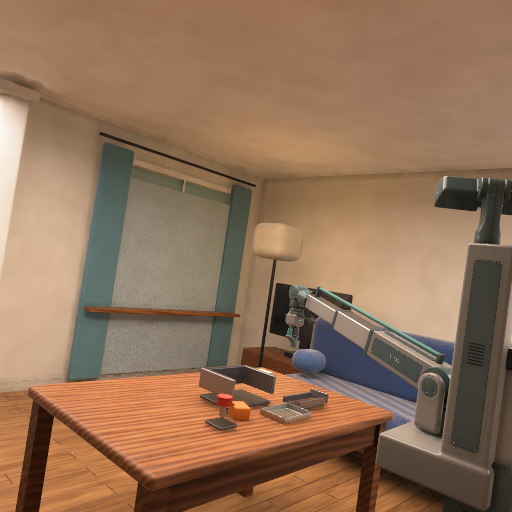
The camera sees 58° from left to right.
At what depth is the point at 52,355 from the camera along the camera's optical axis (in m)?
4.48

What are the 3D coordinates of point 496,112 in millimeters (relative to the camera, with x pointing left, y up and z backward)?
(-1607, 959, -3067)

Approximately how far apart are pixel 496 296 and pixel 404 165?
384.1 cm

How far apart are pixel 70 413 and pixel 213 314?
3.89 metres

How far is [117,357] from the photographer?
490.1 cm

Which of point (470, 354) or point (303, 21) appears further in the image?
point (303, 21)

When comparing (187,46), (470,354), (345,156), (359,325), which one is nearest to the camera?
(470,354)

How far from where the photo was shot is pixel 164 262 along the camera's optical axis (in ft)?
17.17

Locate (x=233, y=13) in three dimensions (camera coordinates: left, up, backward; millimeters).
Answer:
(114, 1233, -2333)

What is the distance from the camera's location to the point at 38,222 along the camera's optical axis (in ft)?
14.04

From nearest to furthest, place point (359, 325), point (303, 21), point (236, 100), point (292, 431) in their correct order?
point (359, 325), point (292, 431), point (303, 21), point (236, 100)

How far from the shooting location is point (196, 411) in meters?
1.94

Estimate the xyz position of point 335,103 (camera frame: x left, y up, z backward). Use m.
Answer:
(-0.575, 1.102, -3.316)

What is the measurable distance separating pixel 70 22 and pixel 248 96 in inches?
50.44

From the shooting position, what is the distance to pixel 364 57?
258.7 centimetres

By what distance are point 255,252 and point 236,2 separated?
8.769ft

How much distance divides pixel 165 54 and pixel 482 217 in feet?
7.90

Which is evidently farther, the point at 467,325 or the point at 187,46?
the point at 187,46

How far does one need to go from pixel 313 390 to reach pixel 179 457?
1.03 m

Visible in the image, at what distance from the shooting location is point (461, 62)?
2.49m

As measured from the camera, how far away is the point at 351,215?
210.71 inches

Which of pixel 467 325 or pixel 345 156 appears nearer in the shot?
pixel 467 325

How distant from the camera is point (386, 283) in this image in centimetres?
494.7
